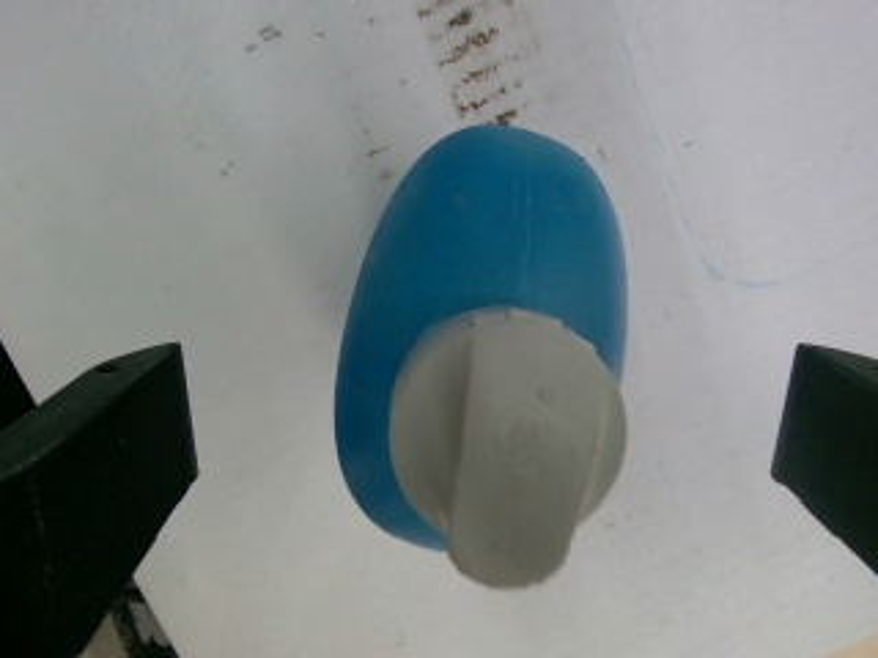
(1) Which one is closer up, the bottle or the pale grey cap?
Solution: It's the pale grey cap.
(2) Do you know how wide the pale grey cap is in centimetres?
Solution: roughly 3.1 cm
